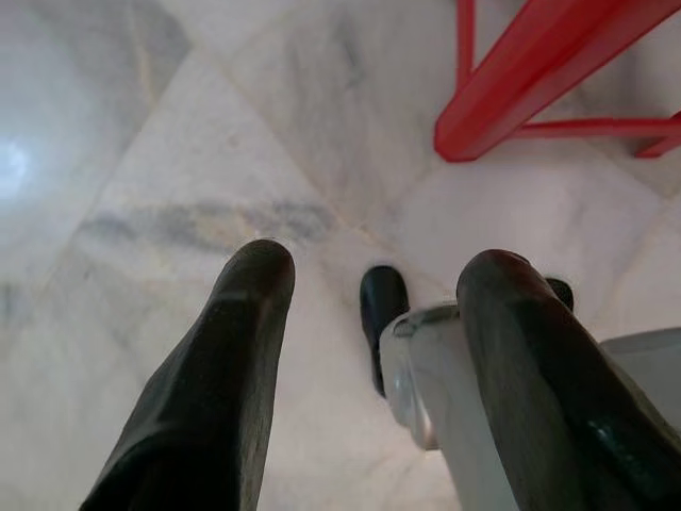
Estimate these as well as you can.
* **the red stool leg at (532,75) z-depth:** 37.9cm
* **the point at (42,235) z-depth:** 66.5cm
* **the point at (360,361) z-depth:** 65.8cm
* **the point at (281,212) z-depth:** 65.1cm
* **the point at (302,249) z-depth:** 65.3cm
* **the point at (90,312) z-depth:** 66.9cm
